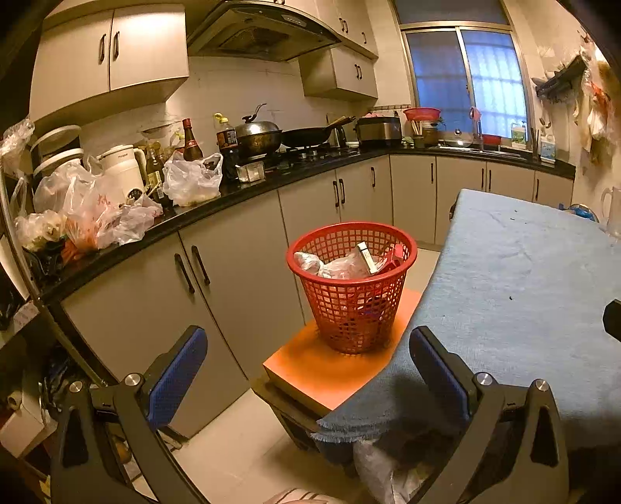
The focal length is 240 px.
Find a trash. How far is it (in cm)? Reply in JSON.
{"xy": [190, 182], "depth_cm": 60.5}
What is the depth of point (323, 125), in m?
1.774
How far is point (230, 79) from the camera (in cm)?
104.5
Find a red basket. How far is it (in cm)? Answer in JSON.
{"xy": [354, 312], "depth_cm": 33.6}
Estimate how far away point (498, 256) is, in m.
0.289
